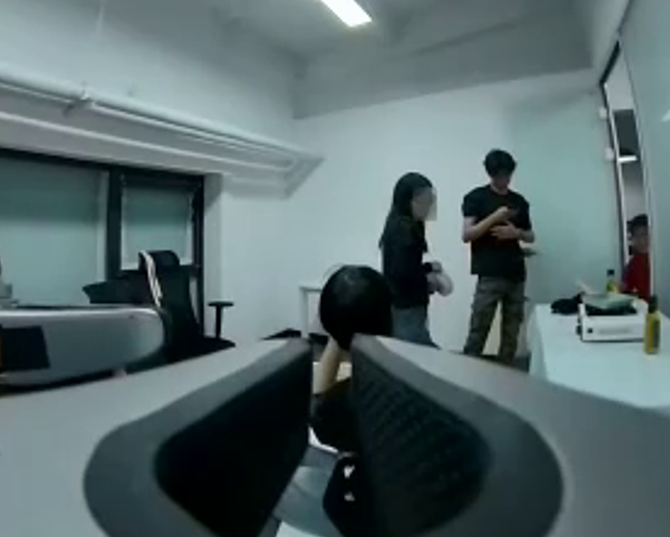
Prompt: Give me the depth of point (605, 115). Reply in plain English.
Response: 2.31 metres, roughly.

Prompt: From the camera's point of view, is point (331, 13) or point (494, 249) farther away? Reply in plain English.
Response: That would be point (331, 13).

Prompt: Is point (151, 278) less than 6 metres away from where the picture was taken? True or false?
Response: true

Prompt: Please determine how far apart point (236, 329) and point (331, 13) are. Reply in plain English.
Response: That's roughly 3.16 metres.

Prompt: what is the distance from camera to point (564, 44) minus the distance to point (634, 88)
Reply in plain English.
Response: By about 0.88 metres.

